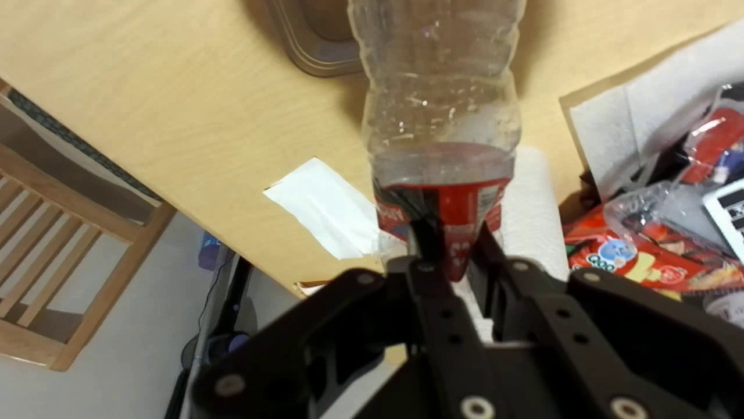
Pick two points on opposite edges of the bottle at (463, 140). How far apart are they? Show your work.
True span ≈ 5.6 cm
Edge pixels: (364, 140), (518, 140)
Apparent span = 518 − 364 = 154 px
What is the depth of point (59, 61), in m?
0.418
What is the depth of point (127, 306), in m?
1.090
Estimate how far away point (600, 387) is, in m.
0.074
